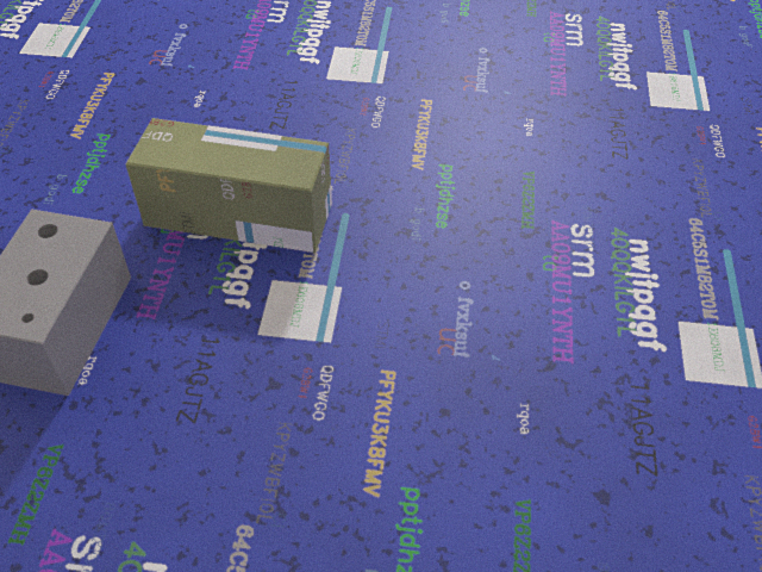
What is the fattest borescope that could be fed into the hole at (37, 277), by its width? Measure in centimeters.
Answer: 0.8
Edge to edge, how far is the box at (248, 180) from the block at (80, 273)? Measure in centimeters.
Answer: 2.9
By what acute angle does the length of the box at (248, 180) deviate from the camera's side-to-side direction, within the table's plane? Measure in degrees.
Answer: 11
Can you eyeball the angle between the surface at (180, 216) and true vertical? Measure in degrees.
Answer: 0
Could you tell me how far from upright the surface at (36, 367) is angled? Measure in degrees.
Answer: 0
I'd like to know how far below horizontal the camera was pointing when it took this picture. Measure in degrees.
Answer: 50
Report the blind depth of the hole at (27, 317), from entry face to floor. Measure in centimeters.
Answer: 0.4
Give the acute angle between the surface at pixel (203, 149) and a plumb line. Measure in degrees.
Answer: 90
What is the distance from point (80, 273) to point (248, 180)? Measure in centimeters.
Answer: 7.5
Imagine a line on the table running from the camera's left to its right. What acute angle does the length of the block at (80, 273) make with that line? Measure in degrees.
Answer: 78
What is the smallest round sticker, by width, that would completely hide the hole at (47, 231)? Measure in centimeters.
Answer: 0.8
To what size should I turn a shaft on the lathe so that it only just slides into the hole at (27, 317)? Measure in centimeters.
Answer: 0.4
